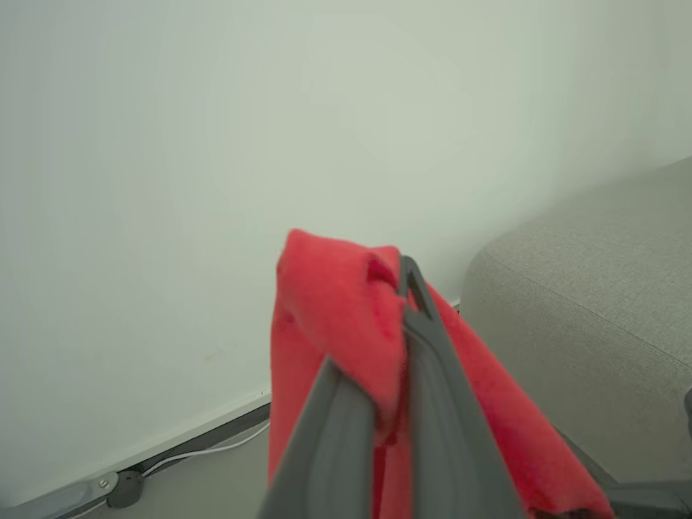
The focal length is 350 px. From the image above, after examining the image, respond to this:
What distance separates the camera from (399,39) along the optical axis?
519 mm

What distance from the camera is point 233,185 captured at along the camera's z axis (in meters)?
0.512

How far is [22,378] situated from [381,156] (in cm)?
60.7

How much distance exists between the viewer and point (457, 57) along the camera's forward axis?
0.570m

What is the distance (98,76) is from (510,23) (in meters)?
0.634

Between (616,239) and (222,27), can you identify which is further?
(616,239)

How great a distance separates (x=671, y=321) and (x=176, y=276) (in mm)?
642

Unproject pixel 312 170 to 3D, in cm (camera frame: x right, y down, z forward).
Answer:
(-5.2, -13.9, 55.3)

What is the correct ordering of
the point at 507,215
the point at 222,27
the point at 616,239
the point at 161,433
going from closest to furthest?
the point at 222,27 < the point at 616,239 < the point at 161,433 < the point at 507,215

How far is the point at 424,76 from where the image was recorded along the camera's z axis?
1.845 ft

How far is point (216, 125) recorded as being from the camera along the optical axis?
470mm

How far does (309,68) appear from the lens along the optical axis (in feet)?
1.590

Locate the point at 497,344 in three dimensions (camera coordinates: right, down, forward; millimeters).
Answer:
(251, 143, 567)

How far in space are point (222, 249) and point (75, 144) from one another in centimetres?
21.4

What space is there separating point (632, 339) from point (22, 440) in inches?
32.65

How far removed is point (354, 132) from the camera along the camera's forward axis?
1.825ft

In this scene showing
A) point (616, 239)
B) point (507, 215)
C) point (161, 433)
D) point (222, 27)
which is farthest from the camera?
point (507, 215)

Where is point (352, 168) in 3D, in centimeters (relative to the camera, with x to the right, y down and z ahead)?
(1.1, -15.1, 58.1)

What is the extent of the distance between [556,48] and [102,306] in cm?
90.2

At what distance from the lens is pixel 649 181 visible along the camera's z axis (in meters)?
0.661

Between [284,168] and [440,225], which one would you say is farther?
[440,225]

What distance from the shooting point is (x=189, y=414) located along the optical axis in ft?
2.086

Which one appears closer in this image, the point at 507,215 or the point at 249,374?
the point at 249,374
